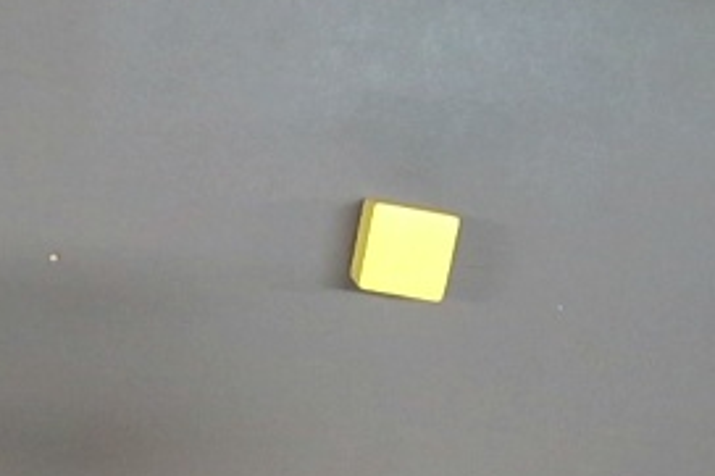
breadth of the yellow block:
54 mm
